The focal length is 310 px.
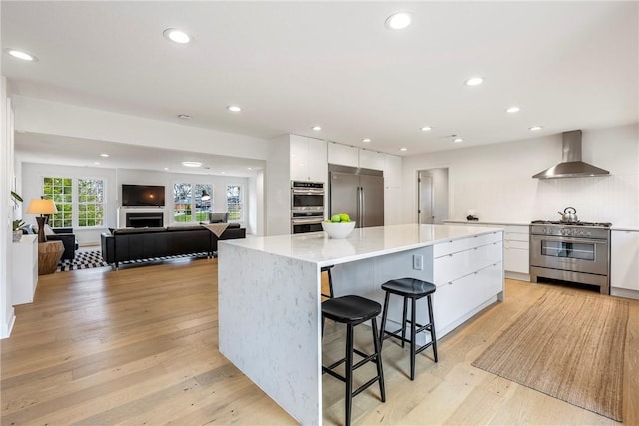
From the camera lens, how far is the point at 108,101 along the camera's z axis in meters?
3.32

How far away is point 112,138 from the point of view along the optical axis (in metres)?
3.80

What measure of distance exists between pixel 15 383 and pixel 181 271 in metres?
3.33

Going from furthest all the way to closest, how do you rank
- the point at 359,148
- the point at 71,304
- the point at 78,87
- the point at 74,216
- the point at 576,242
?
1. the point at 74,216
2. the point at 359,148
3. the point at 576,242
4. the point at 71,304
5. the point at 78,87

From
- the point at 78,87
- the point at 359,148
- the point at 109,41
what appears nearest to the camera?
the point at 109,41

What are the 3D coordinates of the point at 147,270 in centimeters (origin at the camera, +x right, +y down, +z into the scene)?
(-305, 103, 541)

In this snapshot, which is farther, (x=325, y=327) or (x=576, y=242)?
(x=576, y=242)

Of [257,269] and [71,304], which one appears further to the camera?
[71,304]

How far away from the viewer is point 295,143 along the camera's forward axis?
4949 millimetres

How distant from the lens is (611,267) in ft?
13.3

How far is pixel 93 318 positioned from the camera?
10.4 ft

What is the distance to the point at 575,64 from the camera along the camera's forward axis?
96.0 inches

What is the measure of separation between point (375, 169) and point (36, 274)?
5878mm

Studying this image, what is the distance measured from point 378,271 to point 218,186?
9.35 meters

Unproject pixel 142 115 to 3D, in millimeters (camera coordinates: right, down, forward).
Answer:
(-2234, -1233, 3852)

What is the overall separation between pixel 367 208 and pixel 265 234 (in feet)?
6.91

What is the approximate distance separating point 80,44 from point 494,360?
380cm

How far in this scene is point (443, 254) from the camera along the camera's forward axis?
8.57 feet

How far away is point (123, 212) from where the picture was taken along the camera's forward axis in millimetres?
8945

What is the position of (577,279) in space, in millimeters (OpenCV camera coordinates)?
(3669, 951, 4344)

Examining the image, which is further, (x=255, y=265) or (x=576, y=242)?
(x=576, y=242)

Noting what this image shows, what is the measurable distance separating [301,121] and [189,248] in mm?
3724

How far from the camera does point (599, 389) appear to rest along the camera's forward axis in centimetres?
198
